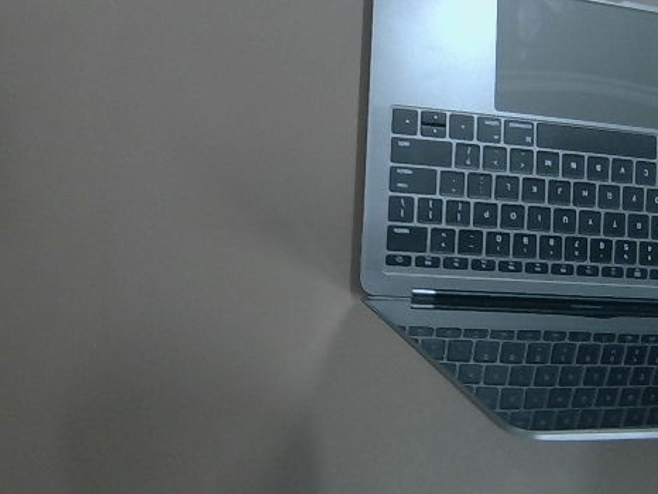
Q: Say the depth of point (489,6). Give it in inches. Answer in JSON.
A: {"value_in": 16.9}
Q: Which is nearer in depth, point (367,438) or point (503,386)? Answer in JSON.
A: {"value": "point (503,386)"}
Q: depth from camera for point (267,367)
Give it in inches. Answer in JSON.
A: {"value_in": 15.6}
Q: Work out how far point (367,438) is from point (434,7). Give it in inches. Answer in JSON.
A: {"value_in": 10.9}
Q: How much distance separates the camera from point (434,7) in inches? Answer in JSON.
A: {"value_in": 16.6}
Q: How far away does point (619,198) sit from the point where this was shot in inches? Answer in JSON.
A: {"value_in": 17.4}
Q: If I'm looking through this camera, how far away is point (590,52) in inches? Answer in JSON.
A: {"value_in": 17.4}
